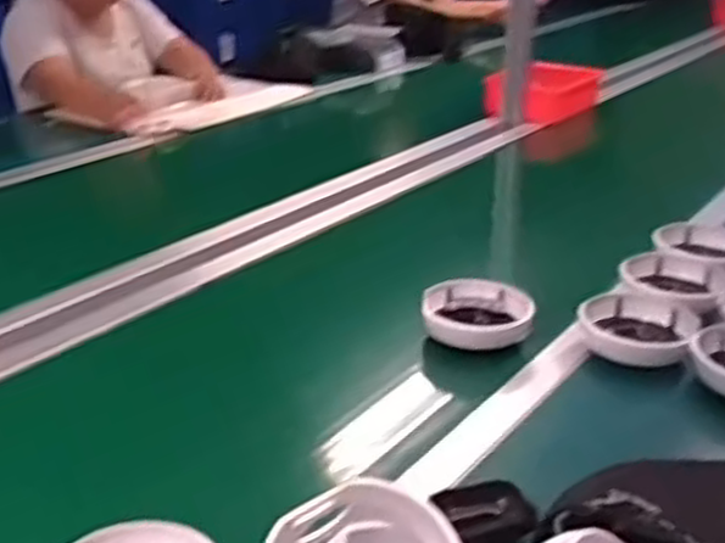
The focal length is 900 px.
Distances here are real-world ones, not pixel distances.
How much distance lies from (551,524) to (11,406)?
0.67 metres

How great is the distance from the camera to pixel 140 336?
1057 millimetres

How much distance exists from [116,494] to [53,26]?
1.30m

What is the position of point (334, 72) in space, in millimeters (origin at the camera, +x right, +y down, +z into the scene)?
(-68, -482, 2171)

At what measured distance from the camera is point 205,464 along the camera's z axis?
1073 millimetres

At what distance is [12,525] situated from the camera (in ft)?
3.54

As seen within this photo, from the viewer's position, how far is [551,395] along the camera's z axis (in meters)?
0.91

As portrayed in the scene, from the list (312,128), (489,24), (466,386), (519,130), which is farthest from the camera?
(489,24)

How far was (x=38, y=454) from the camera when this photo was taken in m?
1.07

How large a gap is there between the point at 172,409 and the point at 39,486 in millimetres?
187

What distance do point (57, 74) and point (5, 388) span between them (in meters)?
1.11

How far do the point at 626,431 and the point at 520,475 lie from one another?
115mm

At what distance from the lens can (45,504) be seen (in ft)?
3.54

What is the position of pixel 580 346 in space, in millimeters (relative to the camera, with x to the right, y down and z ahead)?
(222, 76, 916)

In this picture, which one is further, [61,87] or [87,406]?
[61,87]

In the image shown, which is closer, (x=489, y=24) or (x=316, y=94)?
(x=316, y=94)

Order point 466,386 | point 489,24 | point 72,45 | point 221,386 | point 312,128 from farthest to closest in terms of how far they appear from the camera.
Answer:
point 489,24, point 312,128, point 72,45, point 221,386, point 466,386

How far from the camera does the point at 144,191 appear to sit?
2150mm

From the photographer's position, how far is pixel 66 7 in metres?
2.00

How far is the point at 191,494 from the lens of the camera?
1.08m

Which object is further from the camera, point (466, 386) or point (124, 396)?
point (124, 396)

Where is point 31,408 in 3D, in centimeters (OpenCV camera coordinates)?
(-39.3, 16.3, 106.2)

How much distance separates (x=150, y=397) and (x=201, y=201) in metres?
1.16
